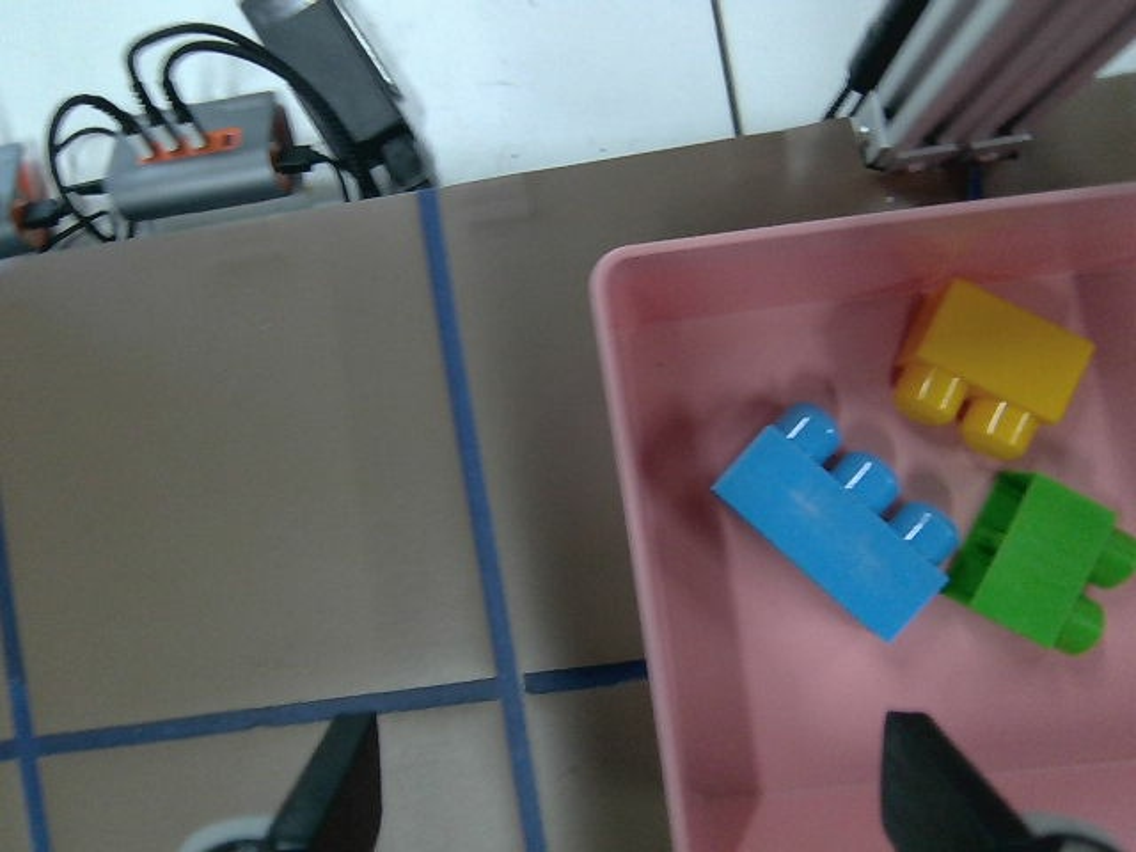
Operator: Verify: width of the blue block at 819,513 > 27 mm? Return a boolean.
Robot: true
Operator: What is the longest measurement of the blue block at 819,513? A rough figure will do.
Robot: 96 mm
